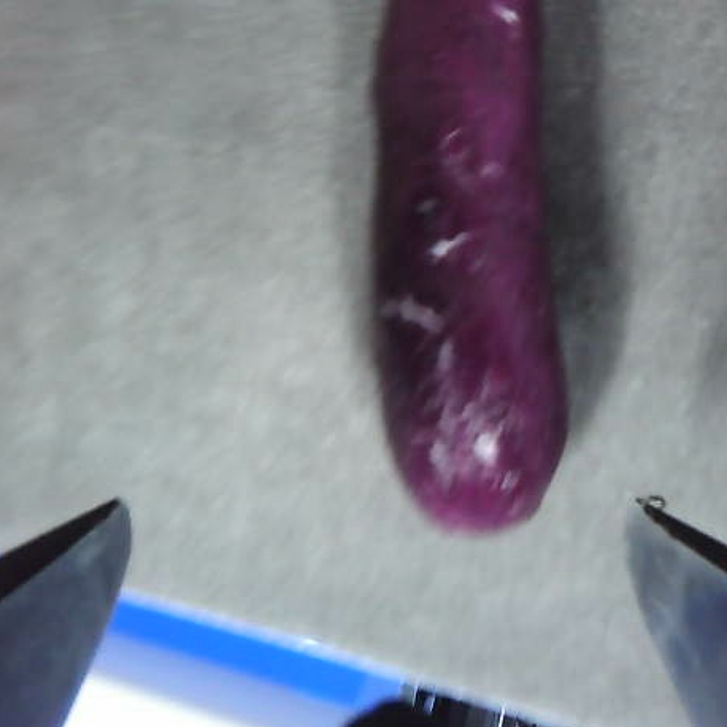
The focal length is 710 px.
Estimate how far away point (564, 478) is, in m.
0.18
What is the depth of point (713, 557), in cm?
10.4
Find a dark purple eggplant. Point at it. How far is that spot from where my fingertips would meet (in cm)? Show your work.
Where the fingertips would meet: pixel (385, 517), depth ~ 13.4 cm
Dark purple eggplant: pixel (470, 361), depth ~ 13.9 cm
Ahead = object depth - fingertip depth = 13.9 - 13.4 = 0.5 cm
Right of the fingertips ~ 1.7 cm
Down from the fingertips ~ -2.9 cm
Total distance = sqrt(ahead**2 + right**2 + down**2) = sqrt(0.5**2 + 1.7**2 + (-2.9)**2) = 3.4 cm
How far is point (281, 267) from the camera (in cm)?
18.4
